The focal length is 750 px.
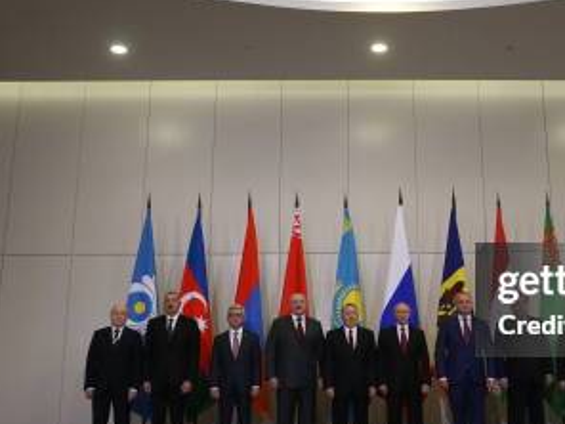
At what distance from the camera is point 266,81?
8408 mm

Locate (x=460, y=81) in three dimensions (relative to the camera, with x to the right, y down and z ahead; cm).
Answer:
(199, -146, 816)

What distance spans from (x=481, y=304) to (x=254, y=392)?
2575 millimetres

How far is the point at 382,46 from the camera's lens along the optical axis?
23.2ft

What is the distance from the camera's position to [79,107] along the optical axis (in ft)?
28.1

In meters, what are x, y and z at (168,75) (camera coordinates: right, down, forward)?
(-1.18, -1.44, 8.00)

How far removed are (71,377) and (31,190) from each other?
6.66 feet

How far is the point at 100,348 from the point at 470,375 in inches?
127

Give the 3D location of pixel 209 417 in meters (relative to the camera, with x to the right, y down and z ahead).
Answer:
(-0.70, 2.01, 7.67)

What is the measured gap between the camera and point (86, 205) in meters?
8.35

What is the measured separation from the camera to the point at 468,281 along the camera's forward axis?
25.2 feet

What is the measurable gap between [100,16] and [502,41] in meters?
3.66

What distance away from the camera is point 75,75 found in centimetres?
810

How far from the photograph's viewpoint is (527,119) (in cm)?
811

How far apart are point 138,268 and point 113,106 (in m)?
1.98

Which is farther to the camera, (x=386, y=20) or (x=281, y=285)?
(x=281, y=285)

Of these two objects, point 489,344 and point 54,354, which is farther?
point 54,354

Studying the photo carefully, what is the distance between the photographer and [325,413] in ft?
24.4

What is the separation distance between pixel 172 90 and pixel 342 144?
6.54ft

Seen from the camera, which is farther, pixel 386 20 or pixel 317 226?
pixel 317 226

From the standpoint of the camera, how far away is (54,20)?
6.84 m
